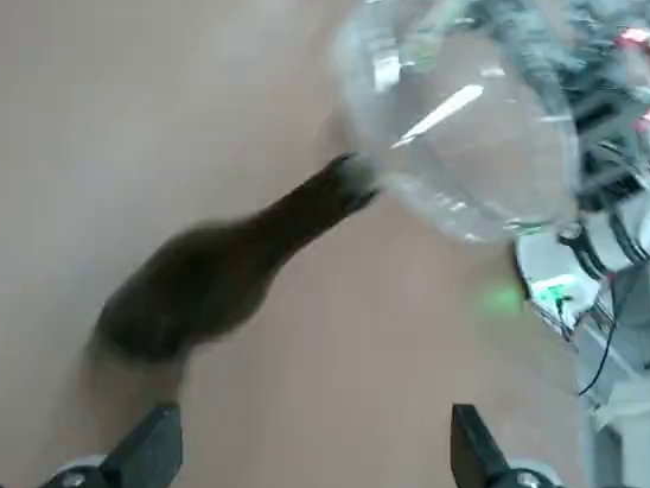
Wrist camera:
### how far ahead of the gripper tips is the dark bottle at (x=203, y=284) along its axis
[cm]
I'd say 15.2 centimeters.

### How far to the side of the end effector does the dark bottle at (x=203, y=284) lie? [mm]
Just about 88 millimeters left.

